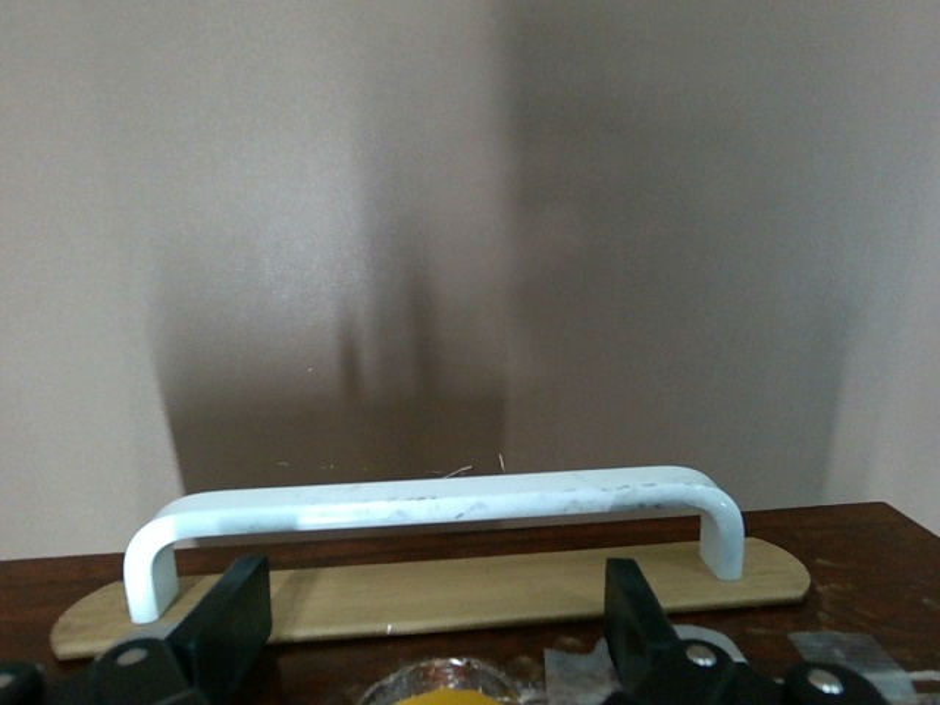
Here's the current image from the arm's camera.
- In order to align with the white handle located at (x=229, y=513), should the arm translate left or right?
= left
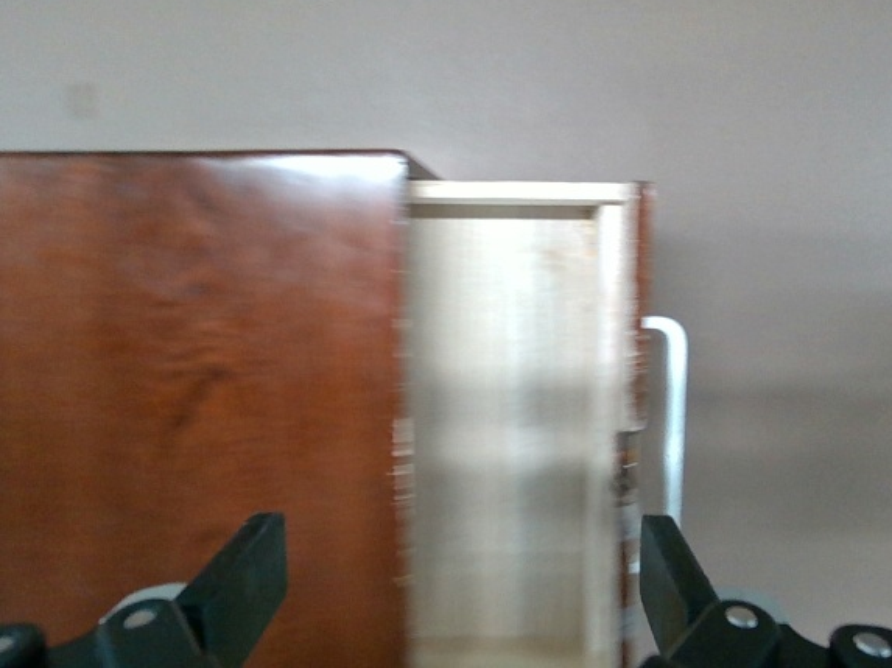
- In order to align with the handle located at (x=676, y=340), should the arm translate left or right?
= right
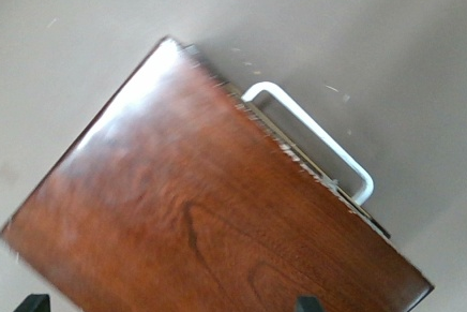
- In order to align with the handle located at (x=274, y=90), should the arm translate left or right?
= right
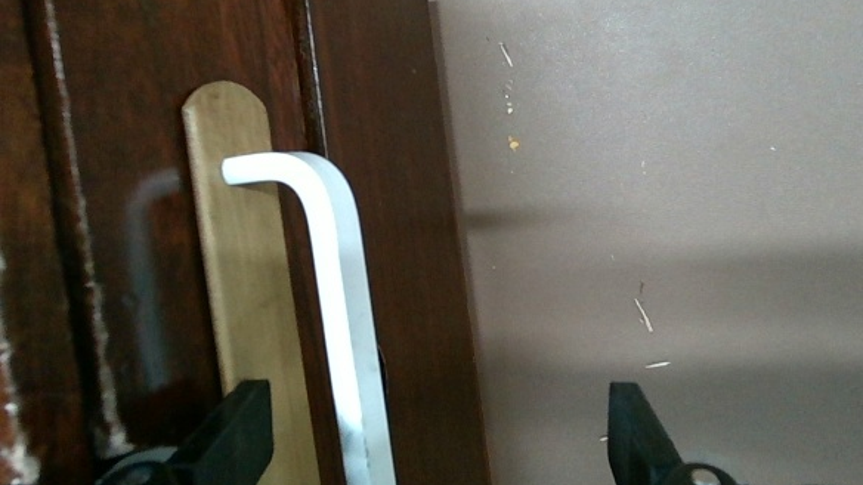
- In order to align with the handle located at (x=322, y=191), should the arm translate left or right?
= left
